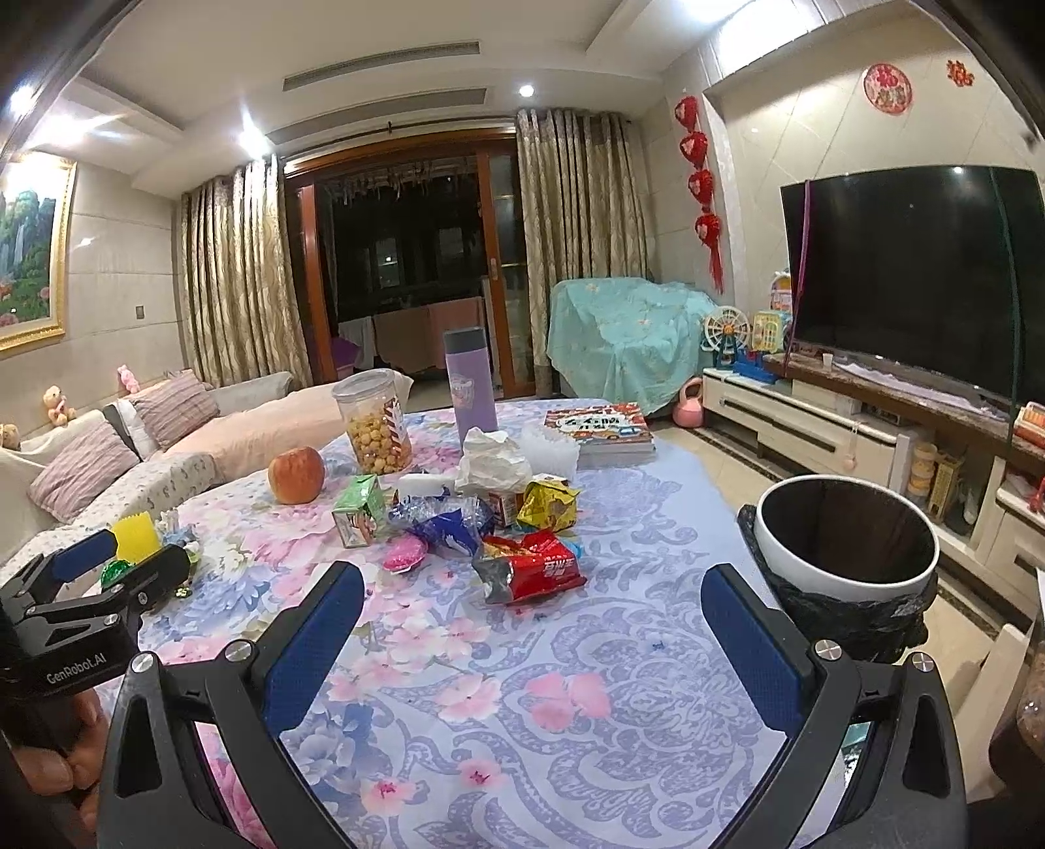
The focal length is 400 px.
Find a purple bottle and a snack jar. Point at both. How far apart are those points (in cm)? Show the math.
Purple bottle: at (466, 346), depth ≈ 55.4 cm
Snack jar: at (368, 402), depth ≈ 55.6 cm
Difference across the image ≈ 16.6 cm
Depth difference = 55.6 - 55.4 = 0.2 cm
Total distance = √(difference across the image² + depth difference²) = √(16.6² + 0.2²) = 16.6 cm
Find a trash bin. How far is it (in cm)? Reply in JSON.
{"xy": [847, 555], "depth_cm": 35.0}
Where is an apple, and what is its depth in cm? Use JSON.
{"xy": [295, 473], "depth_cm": 50.1}
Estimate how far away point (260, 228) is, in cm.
201.4
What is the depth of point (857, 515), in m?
0.338
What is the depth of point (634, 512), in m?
0.408
